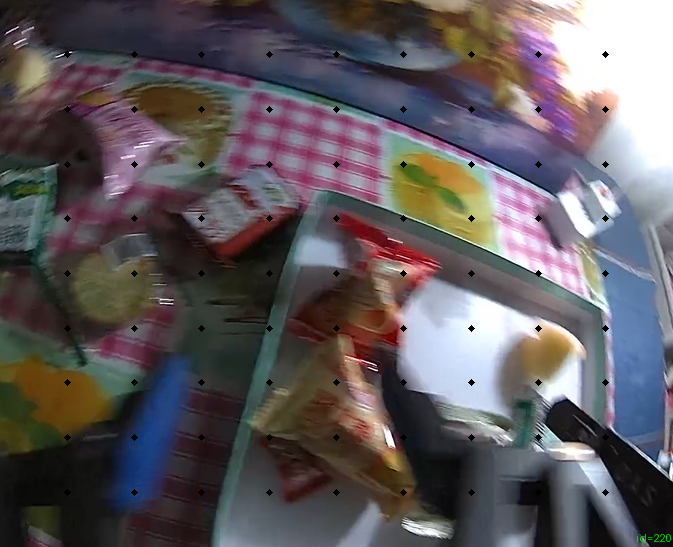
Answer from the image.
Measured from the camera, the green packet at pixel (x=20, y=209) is 17 cm away.
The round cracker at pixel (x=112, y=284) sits 18 cm from the camera.
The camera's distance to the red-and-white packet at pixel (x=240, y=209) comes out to 22 cm.
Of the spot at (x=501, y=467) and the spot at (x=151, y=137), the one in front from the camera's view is the spot at (x=501, y=467).
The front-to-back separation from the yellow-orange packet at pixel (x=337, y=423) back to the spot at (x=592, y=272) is 19 cm.
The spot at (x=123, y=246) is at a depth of 19 cm.
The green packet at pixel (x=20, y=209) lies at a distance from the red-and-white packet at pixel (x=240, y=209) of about 15 cm.
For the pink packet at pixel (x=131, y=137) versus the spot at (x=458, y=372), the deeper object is the spot at (x=458, y=372).
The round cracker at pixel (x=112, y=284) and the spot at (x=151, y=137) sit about 10 cm from each other.
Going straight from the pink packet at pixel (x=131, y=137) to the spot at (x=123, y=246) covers 8 cm.
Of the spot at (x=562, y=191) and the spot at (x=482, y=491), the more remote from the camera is the spot at (x=562, y=191).
